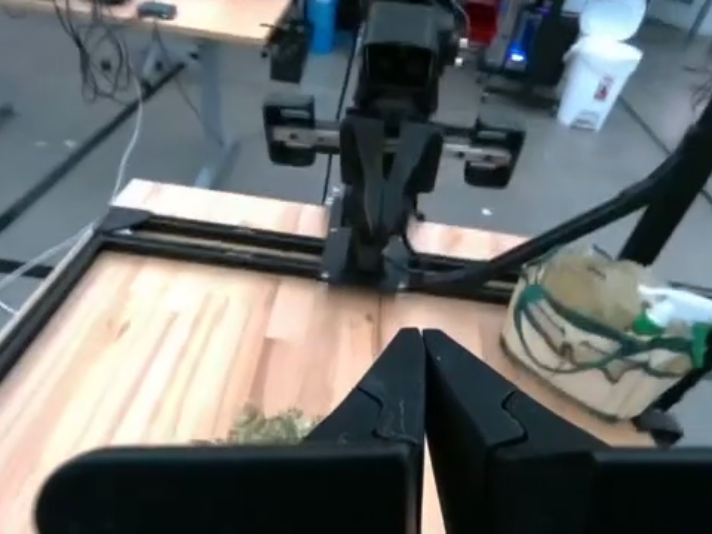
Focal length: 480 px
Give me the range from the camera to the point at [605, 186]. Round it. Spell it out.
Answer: ten feet
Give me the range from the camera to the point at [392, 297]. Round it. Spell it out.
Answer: two feet
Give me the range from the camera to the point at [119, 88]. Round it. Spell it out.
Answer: nine feet
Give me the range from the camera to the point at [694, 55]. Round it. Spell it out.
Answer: sixteen feet
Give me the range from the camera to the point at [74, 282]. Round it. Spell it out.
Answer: two feet
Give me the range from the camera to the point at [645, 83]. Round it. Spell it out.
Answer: fourteen feet
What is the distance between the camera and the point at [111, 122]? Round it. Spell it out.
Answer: nine feet
